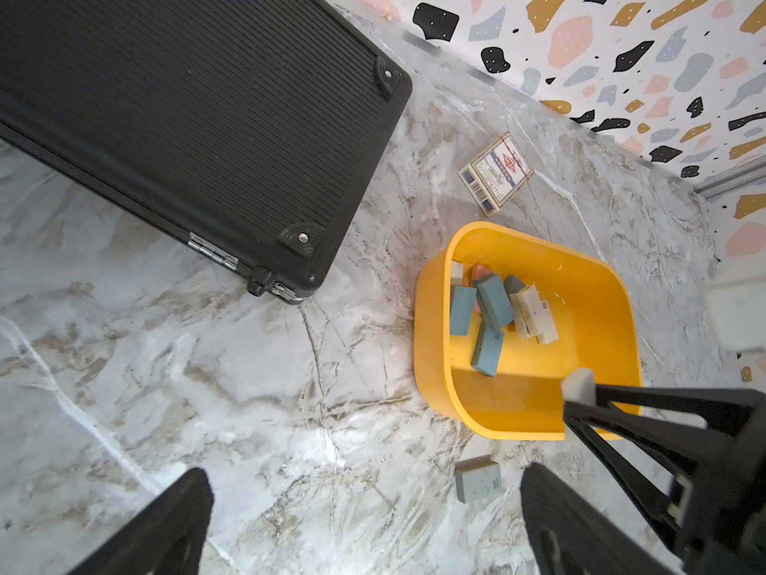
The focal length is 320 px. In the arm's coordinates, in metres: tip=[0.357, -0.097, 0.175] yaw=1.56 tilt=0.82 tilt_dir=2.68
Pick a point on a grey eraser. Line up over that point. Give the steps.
Grey eraser: pixel (478, 482)
Spot straight below the gripper: (274, 425)
Error right in the picture ≈ 0.181 m
Error up in the picture ≈ -0.053 m
Picture right, in the arm's axes = (cos(yaw), sin(yaw)) = (cos(1.56), sin(1.56)) = (0.011, 1.000)
Picture up, in the arm's axes = (-sin(yaw), cos(yaw)) = (-1.000, 0.011)
Move = error right × picture right + error up × picture up = 0.181 × (0.011, 1.000) + (-0.053) × (-1.000, 0.011) = (0.055, 0.180) m
New position = tip + move = (0.357, -0.097) + (0.055, 0.180) = (0.412, 0.083) m
Distance to move = √(0.055² + 0.180²) = 0.188 m
Already lined up (within 0.02 m)? 0.188 ≥ 0.02, so no
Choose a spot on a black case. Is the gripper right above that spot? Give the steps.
Black case: pixel (219, 112)
Spot straight below the gripper: (274, 425)
Error right in the picture ≈ -0.056 m
Error up in the picture ≈ 0.180 m
Picture right, in the arm's axes = (cos(yaw), sin(yaw)) = (cos(1.56), sin(1.56)) = (0.011, 1.000)
Picture up, in the arm's axes = (-sin(yaw), cos(yaw)) = (-1.000, 0.011)
Move = error right × picture right + error up × picture up = -0.056 × (0.011, 1.000) + 0.180 × (-1.000, 0.011) = (-0.181, -0.054) m
New position = tip + move = (0.357, -0.097) + (-0.181, -0.054) = (0.176, -0.151) m
Distance to move = √((-0.181)² + (-0.054)²) = 0.189 m
Lined up (within 0.02 m)? 0.189 ≥ 0.02, so no
